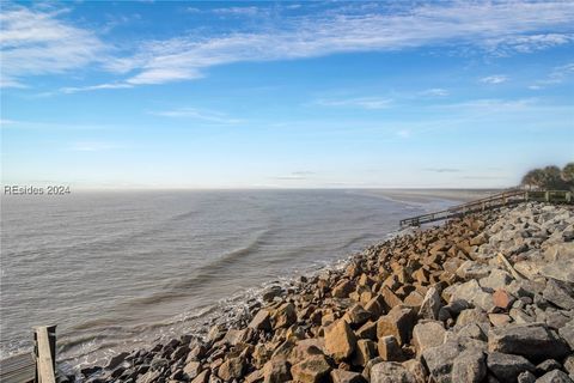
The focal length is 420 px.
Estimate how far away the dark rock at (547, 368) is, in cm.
467.2
